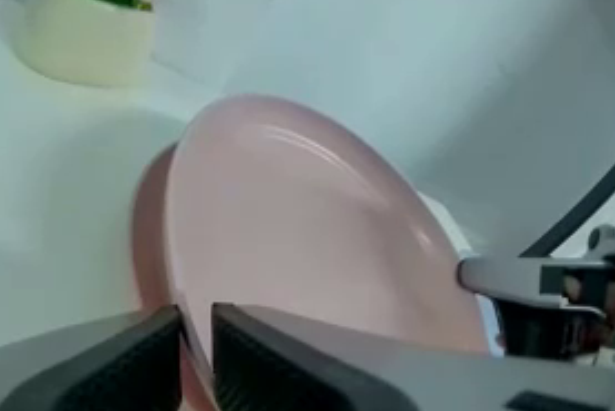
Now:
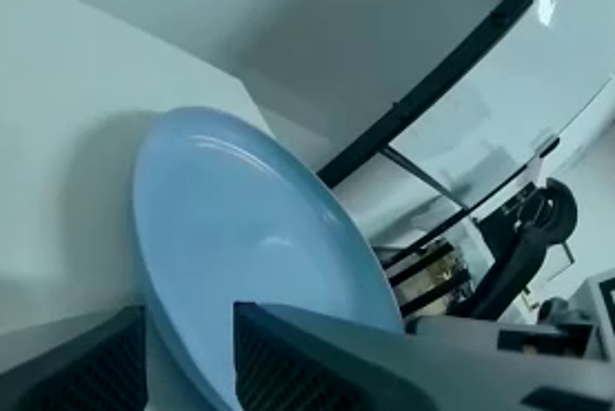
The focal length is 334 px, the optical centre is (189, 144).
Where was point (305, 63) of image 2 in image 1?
[474, 174]
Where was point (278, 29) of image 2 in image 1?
[456, 151]
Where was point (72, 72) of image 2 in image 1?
hidden
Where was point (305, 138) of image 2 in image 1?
[466, 235]
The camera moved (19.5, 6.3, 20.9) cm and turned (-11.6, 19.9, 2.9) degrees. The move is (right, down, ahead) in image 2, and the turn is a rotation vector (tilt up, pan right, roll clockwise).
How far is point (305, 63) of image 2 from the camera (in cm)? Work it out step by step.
Same point in image 1: (474, 174)
Lens distortion: too large to triangulate
Estimated depth: about 73.0 cm
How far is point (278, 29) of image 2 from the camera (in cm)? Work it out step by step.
Same point in image 1: (456, 151)
Lens distortion: too large to triangulate
Estimated depth: about 64.8 cm
